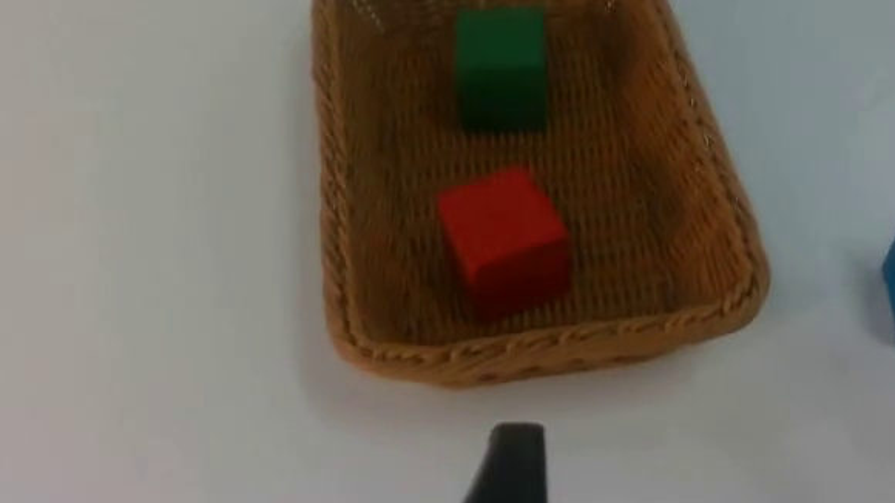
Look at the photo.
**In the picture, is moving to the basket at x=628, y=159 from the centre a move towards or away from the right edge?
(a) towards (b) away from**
a

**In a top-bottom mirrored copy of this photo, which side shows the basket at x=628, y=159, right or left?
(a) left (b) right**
b

